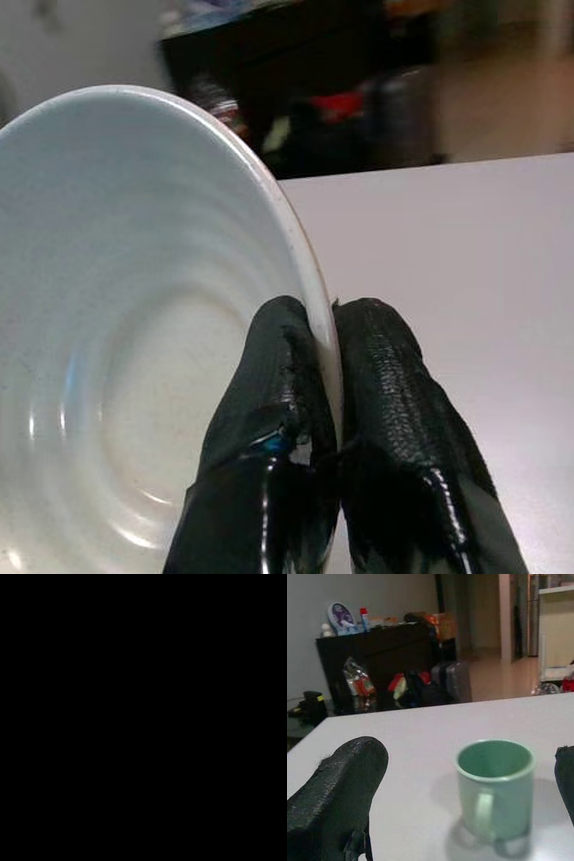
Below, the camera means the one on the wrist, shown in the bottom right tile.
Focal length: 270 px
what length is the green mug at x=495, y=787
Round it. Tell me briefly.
At full length, the green mug at x=495, y=787 measures close to 0.11 m.
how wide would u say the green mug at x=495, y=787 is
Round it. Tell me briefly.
The width across the green mug at x=495, y=787 works out to 0.07 m.
